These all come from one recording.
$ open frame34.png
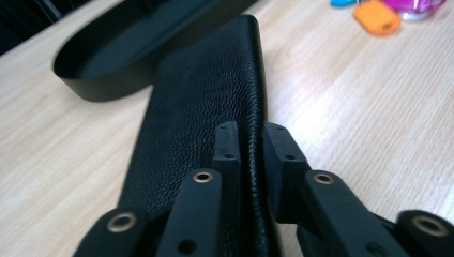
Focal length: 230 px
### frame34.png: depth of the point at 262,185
I'd say 3.6 in.

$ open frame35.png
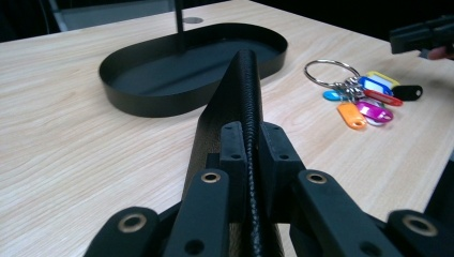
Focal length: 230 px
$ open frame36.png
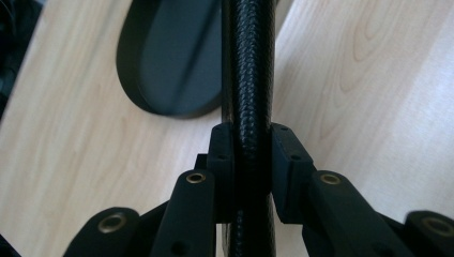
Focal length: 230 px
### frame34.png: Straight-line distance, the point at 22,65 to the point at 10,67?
Around 1.0 in.

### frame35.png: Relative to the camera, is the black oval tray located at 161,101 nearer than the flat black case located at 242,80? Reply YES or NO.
NO

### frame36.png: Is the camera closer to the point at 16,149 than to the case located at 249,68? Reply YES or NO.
NO

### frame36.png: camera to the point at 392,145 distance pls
The depth is 7.6 in.

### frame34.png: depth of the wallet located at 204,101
Depth: 6.2 in.

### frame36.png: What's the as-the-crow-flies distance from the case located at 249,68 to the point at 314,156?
They're about 5.9 in apart.

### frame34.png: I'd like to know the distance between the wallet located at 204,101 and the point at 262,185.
Just about 3.3 in.

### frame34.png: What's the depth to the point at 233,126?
Estimated at 4.0 in.

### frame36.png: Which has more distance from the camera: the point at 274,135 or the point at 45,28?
The point at 45,28 lies farther out.

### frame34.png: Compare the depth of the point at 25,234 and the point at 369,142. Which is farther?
The point at 25,234 is more distant.

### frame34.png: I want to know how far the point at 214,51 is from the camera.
7.4 in or so.

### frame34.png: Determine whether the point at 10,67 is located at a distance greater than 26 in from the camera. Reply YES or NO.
NO

